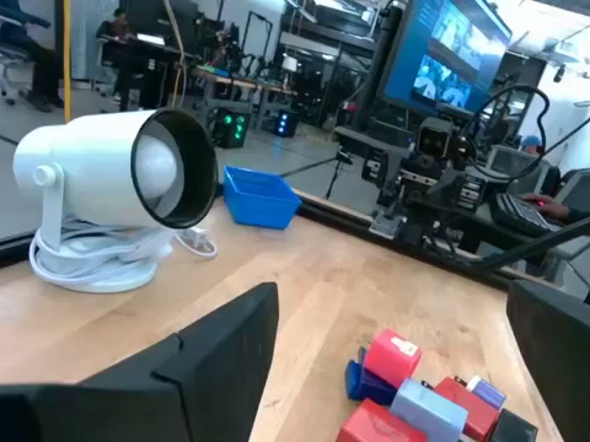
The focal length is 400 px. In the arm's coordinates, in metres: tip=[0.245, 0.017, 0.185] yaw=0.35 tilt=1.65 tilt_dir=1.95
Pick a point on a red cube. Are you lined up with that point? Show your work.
Red cube: pixel (393, 355)
Spot straight below the gripper: below the image
Error right in the image ≈ 0.064 m
Error up in the image ≈ 0.188 m
Image right, in the arm's axes = (cos(yaw), sin(yaw)) = (cos(0.35), sin(0.35)) = (0.939, 0.343)
Image up, in the arm's axes = (-sin(yaw), cos(yaw)) = (-0.343, 0.939)
Move = error right · image right + error up · image up = 0.064 · (0.939, 0.343) + 0.188 · (-0.343, 0.939) = (-0.004, 0.198) m
Target = tip + move = (0.245, 0.017) + (-0.004, 0.198) = (0.241, 0.215) m
Length of the move = √((-0.004)² + 0.198²) = 0.198 m
Lined up (within 0.02 m)? 0.198 ≥ 0.02, so no
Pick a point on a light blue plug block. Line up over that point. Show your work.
Light blue plug block: pixel (420, 407)
Spot straight below the gripper: below the image
Error right in the image ≈ 0.090 m
Error up in the image ≈ 0.157 m
Image right, in the arm's axes = (cos(yaw), sin(yaw)) = (cos(0.35), sin(0.35)) = (0.939, 0.343)
Image up, in the arm's axes = (-sin(yaw), cos(yaw)) = (-0.343, 0.939)
Move = error right · image right + error up · image up = 0.090 · (0.939, 0.343) + 0.157 · (-0.343, 0.939) = (0.031, 0.178) m
Target = tip + move = (0.245, 0.017) + (0.031, 0.178) = (0.276, 0.195) m
Length of the move = √(0.031² + 0.178²) = 0.181 m
Lined up to begin with (within 0.02 m)? 0.181 ≥ 0.02, so no
